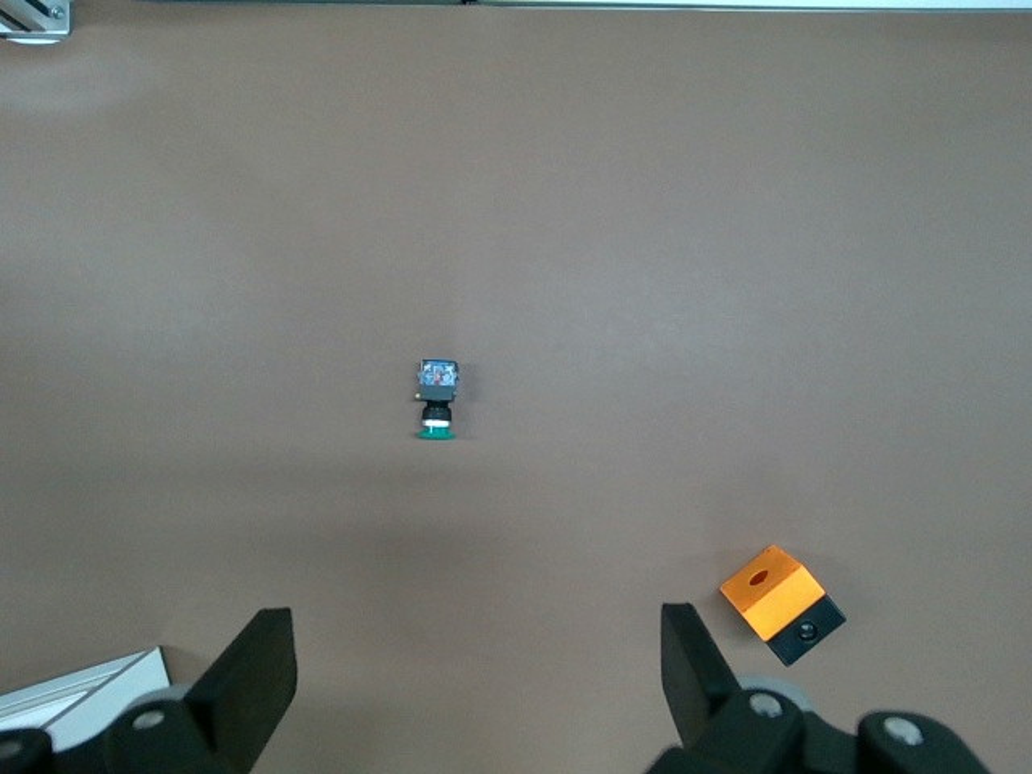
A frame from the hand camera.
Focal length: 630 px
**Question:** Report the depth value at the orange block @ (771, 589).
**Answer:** 56.5 cm

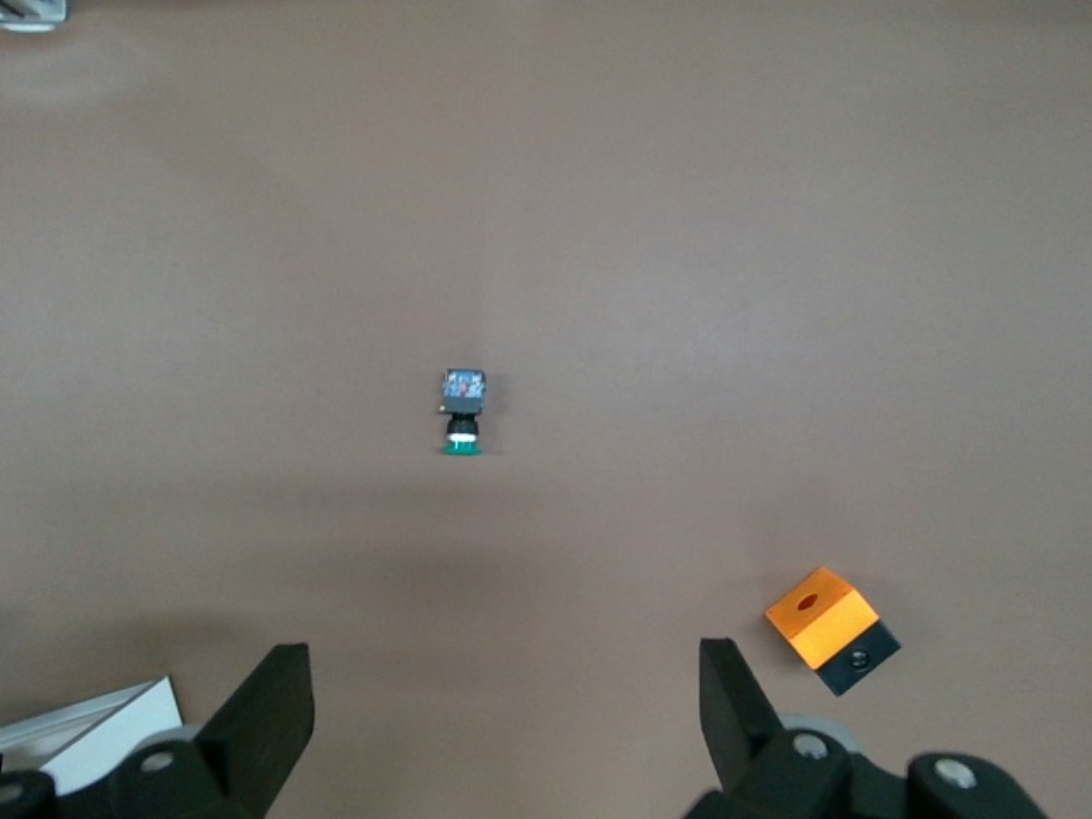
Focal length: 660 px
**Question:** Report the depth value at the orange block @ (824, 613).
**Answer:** 55.6 cm

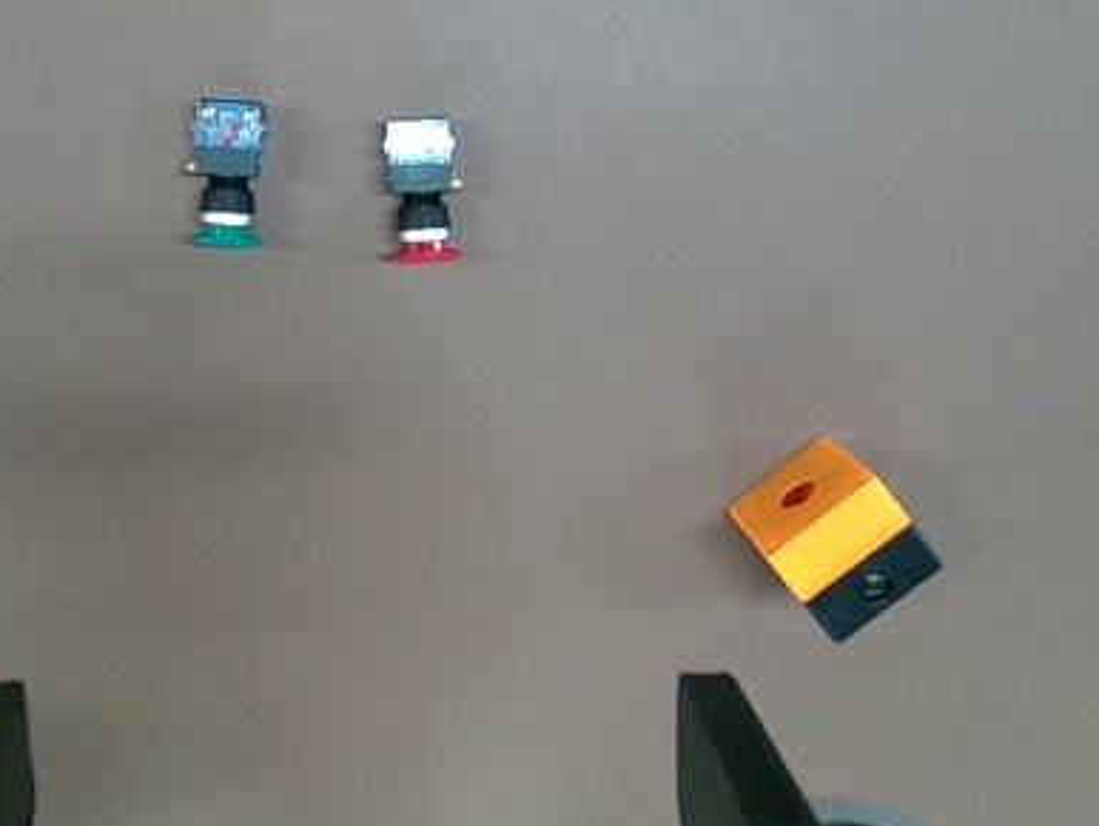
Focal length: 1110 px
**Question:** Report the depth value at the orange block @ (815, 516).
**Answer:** 57.6 cm

